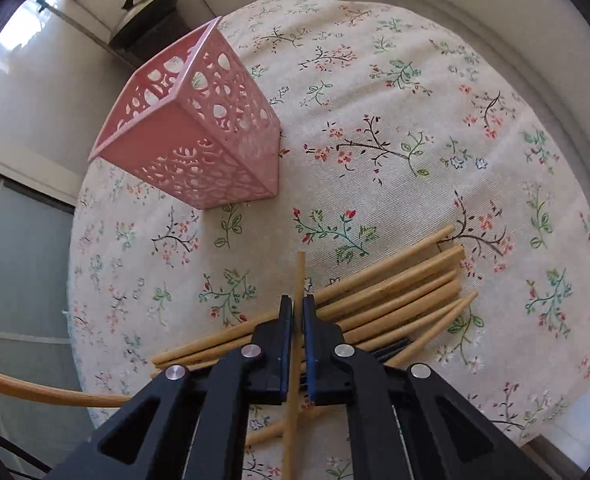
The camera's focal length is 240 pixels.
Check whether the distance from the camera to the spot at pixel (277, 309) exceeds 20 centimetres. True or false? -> False.
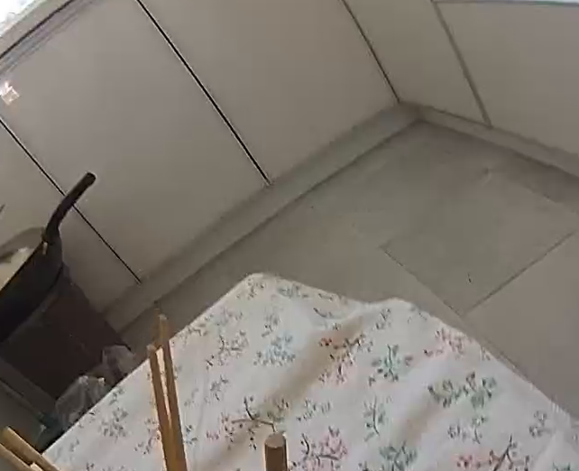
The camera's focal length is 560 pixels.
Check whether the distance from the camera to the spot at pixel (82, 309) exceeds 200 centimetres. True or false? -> False.
